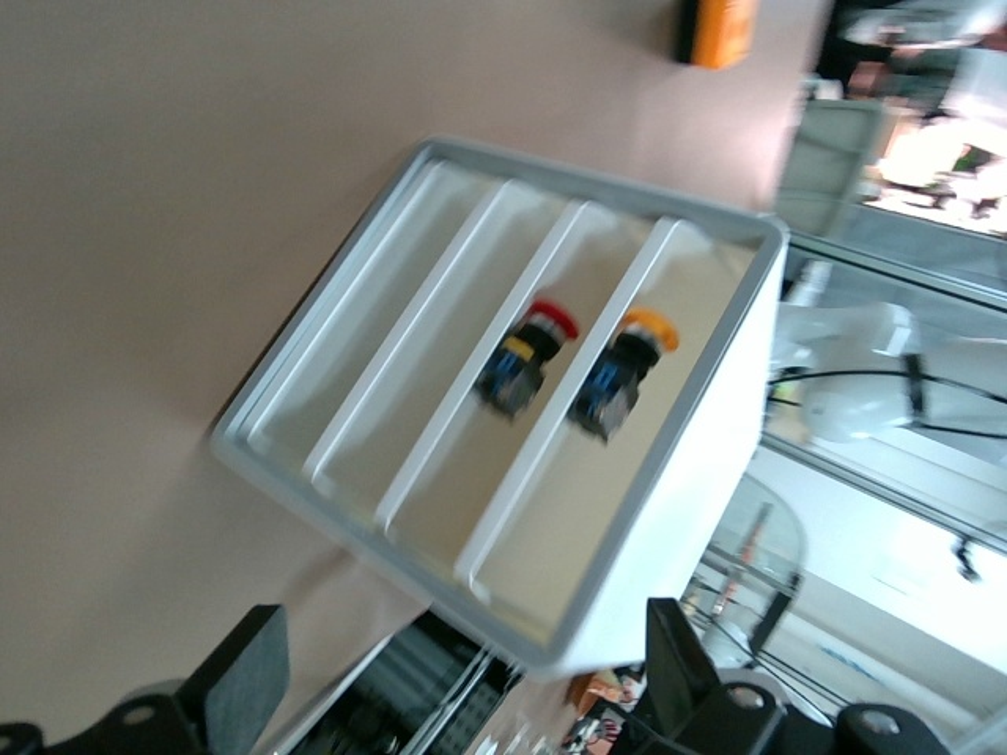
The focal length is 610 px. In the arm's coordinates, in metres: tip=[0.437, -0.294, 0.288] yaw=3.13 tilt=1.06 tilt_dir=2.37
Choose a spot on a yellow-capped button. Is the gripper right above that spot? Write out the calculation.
Yellow-capped button: pixel (622, 370)
Where the gripper would land: (17, 276)
Error right in the image ~ 0.194 m
Error up in the image ~ -0.074 m
Image right, in the arm's axes = (cos(yaw), sin(yaw)) = (cos(3.13), sin(3.13)) = (-1.000, 0.012)
Image up, in the arm's axes = (-sin(yaw), cos(yaw)) = (-0.012, -1.000)
Move = error right * image right + error up * image up = 0.194 * (-1.000, 0.012) + (-0.074) * (-0.012, -1.000) = (-0.193, 0.076) m
New position = tip + move = (0.437, -0.294) + (-0.193, 0.076) = (0.244, -0.218) m
Length of the move = sqrt((-0.193)**2 + 0.076**2) = 0.207 m
Lined up (within 0.02 m)? 0.207 >= 0.02, so no
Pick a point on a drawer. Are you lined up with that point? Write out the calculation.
Drawer: pixel (444, 348)
Where the gripper would land: (17, 276)
Error right in the image ~ 0.176 m
Error up in the image ~ -0.105 m
Image right, in the arm's axes = (cos(yaw), sin(yaw)) = (cos(3.13), sin(3.13)) = (-1.000, 0.012)
Image up, in the arm's axes = (-sin(yaw), cos(yaw)) = (-0.012, -1.000)
Move = error right * image right + error up * image up = 0.176 * (-1.000, 0.012) + (-0.105) * (-0.012, -1.000) = (-0.175, 0.107) m
New position = tip + move = (0.437, -0.294) + (-0.175, 0.107) = (0.262, -0.187) m
Length of the move = sqrt((-0.175)**2 + 0.107**2) = 0.205 m
Lined up (within 0.02 m)? 0.205 >= 0.02, so no
